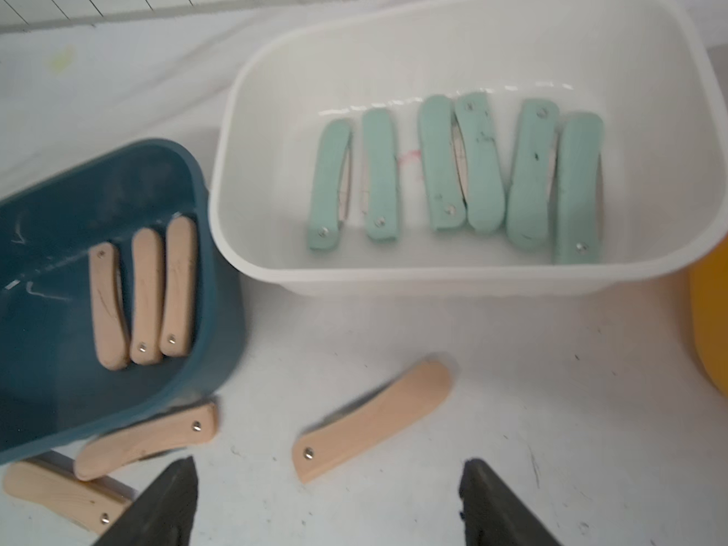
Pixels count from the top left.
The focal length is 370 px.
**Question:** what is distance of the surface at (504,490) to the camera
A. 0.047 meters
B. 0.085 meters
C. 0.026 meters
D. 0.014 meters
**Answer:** B

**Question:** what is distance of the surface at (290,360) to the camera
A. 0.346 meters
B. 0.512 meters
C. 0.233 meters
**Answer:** C

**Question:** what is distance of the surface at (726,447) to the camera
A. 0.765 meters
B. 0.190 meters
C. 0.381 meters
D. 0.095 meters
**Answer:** B

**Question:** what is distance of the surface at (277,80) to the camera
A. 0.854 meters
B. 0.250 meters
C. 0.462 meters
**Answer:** B

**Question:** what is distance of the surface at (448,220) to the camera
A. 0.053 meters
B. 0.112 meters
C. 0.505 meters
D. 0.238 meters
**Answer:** D

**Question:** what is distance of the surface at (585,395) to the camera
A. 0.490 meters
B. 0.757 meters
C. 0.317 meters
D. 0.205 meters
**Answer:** D

